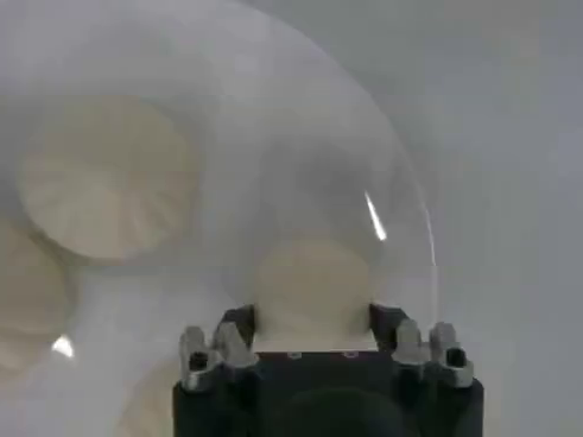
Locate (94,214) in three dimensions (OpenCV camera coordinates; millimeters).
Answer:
(-99, -2, 194)

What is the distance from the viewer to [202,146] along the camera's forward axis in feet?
0.697

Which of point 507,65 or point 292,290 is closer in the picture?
point 292,290

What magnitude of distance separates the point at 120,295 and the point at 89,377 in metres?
0.045

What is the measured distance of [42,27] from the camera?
0.190 m

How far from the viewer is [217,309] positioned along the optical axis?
0.717 feet

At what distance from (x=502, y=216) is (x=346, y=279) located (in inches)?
6.01

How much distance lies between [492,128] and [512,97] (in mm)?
30

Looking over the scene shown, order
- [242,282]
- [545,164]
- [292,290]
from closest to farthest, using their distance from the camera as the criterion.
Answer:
[292,290] → [242,282] → [545,164]

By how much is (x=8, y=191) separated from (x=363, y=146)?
0.191 m

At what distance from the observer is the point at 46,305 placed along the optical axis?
0.190m

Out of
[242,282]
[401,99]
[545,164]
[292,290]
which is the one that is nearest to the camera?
[292,290]

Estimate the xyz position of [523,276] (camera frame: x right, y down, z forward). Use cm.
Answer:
(17.1, 4.2, 28.2)

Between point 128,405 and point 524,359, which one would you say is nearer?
point 128,405

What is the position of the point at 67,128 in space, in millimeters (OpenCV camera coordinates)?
(-111, -44, 191)

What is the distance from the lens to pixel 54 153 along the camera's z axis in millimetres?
189

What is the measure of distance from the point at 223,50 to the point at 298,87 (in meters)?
0.045

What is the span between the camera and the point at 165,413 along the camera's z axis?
20.7cm

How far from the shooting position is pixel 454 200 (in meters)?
0.264

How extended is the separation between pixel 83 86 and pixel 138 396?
0.538ft

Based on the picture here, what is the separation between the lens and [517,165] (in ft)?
0.919

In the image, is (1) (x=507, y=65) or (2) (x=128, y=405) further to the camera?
(1) (x=507, y=65)

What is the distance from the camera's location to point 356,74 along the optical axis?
24.4 cm
